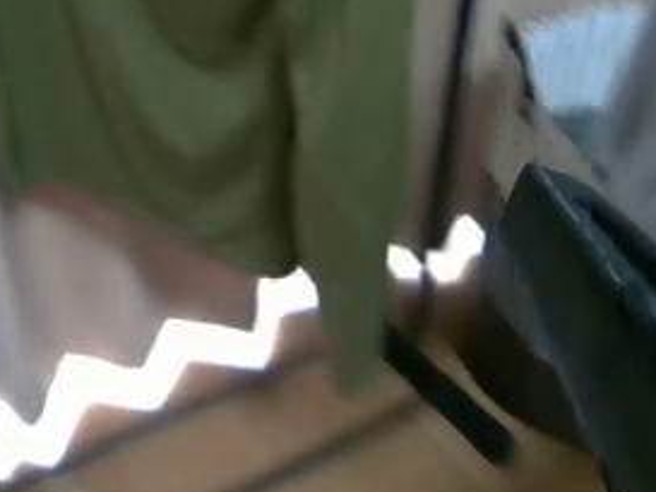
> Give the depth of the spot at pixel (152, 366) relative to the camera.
~115.5 cm
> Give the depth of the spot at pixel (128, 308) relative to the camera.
~107.5 cm
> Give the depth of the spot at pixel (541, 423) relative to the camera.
~114.8 cm
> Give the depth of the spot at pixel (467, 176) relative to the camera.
~128.1 cm
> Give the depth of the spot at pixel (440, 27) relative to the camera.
~112.2 cm
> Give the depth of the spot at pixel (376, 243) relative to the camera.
~67.6 cm
